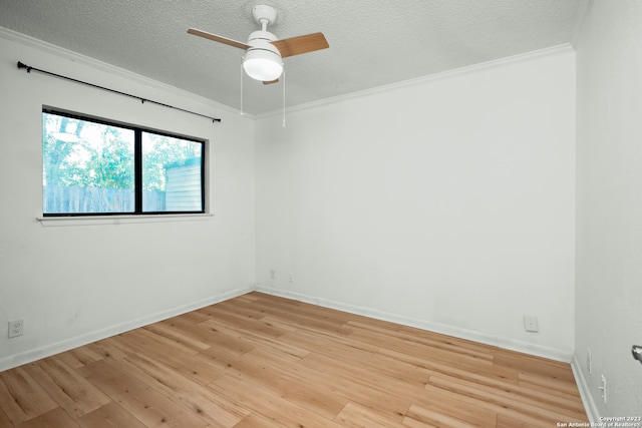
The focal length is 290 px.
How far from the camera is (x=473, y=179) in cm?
277

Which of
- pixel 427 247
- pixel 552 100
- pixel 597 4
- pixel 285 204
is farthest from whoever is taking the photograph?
pixel 285 204

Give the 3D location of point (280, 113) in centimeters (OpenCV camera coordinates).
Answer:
(-57, -141, 414)

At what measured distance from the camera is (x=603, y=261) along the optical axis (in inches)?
62.8

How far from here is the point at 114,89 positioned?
2875 mm

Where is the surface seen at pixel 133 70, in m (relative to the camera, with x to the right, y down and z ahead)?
(-1.85, -1.42, 2.90)

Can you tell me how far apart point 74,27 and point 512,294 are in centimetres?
414

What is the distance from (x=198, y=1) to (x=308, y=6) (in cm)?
71

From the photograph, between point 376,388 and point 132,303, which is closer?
point 376,388

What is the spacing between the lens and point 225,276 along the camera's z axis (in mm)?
4016

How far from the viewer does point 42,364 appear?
2324mm

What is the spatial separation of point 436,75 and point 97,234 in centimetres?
361

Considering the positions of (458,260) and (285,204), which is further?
(285,204)

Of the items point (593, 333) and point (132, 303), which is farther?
point (132, 303)

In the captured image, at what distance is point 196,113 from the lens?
3.61 metres

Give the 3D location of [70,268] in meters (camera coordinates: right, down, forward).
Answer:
(-2.23, 0.48, 2.61)

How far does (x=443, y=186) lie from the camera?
2.92m

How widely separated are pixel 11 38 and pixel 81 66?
45 centimetres

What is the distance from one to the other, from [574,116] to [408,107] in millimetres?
1379

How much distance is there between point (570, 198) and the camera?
237 cm

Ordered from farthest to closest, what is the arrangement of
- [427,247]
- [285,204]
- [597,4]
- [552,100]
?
[285,204]
[427,247]
[552,100]
[597,4]

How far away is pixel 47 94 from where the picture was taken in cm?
246

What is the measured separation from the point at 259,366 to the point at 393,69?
2.91 metres
